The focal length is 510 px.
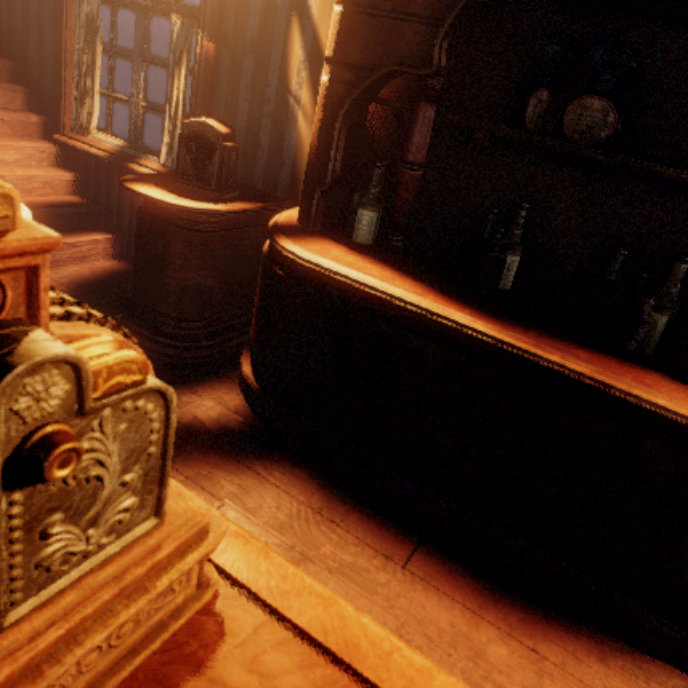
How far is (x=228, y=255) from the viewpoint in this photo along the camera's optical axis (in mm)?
3179

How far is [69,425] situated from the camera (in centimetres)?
59

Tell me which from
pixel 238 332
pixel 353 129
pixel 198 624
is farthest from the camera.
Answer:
pixel 238 332

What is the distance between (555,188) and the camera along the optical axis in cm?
246

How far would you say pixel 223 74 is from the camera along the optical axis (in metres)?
3.48

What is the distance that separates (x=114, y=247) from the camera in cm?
450

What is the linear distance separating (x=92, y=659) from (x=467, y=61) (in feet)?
9.08

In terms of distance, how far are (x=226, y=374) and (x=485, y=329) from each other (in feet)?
5.76

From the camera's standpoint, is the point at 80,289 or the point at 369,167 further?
the point at 80,289

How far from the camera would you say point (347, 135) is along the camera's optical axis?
2.72 metres

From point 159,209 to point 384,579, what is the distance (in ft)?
7.50

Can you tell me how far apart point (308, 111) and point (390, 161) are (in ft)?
2.32

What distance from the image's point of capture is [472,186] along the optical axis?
270 cm

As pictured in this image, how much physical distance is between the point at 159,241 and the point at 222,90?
1.29 m

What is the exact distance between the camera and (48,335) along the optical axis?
1.85 ft

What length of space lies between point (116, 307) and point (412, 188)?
205 centimetres

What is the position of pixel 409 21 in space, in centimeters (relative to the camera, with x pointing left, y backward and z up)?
(-32, -228, 156)

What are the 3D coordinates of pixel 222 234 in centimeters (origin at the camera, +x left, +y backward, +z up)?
(70, -306, 66)

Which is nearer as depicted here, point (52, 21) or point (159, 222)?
point (159, 222)

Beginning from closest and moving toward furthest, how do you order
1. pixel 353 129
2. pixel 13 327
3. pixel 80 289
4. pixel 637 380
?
pixel 13 327 → pixel 637 380 → pixel 353 129 → pixel 80 289

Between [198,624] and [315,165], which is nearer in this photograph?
[198,624]

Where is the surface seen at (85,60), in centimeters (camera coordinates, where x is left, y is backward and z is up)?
(206, -413, 231)

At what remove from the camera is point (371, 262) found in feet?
8.58
